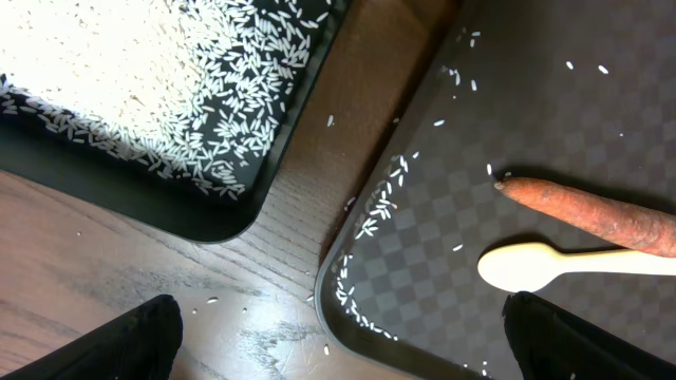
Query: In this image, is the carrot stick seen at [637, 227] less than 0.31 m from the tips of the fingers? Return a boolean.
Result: true
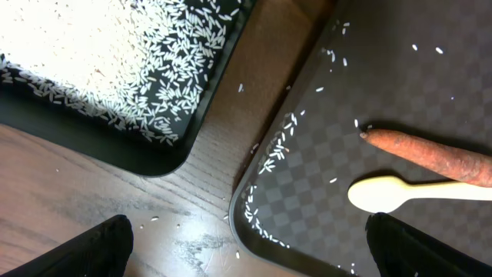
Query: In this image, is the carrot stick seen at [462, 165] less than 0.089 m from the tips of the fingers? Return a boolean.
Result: false
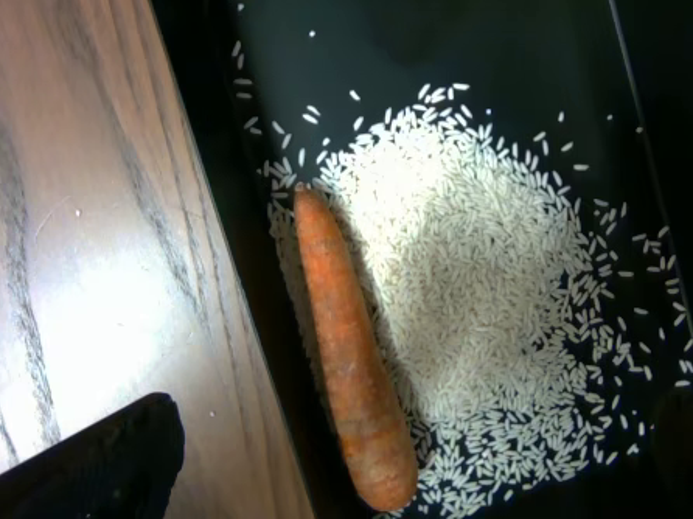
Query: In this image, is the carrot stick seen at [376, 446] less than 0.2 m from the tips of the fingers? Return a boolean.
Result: true
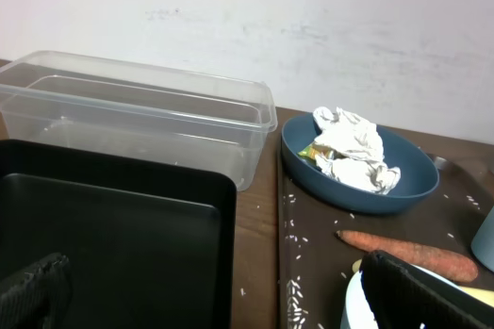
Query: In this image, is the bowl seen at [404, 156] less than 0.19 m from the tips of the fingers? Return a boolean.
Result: false
